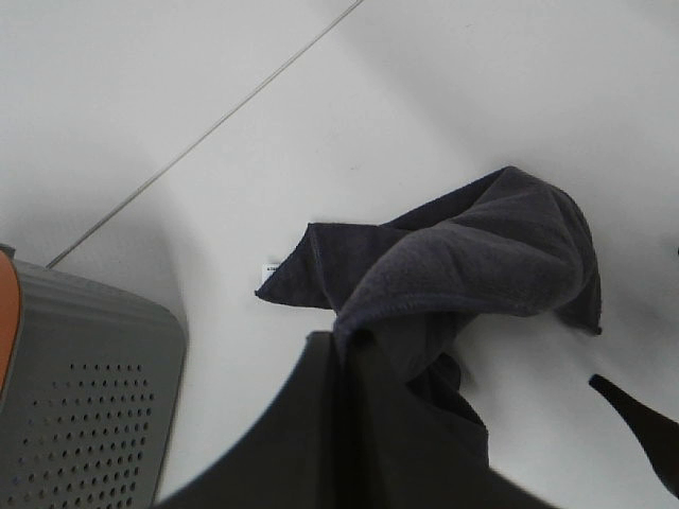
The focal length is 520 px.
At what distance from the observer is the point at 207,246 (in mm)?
458

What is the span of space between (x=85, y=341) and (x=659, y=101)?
405 mm

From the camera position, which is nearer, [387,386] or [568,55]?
[387,386]

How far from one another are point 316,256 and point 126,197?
21.9cm

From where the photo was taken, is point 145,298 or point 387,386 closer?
point 387,386

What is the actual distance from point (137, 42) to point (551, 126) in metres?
0.424

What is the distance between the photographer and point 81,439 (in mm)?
331

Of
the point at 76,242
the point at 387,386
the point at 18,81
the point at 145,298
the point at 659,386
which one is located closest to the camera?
the point at 387,386

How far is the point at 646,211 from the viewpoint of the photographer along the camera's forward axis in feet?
1.115

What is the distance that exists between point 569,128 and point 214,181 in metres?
0.293

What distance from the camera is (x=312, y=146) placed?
1.461ft

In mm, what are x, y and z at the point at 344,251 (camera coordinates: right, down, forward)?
(5, 16, 401)

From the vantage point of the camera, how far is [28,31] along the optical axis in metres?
0.629

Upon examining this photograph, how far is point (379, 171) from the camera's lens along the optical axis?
1.366 feet

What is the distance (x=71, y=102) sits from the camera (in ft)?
1.867

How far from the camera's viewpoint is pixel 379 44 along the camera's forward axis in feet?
1.470

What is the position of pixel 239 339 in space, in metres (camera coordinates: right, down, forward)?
(-0.079, 0.088, 0.423)

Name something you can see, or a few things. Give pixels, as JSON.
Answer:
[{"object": "towel", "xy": [477, 256]}]
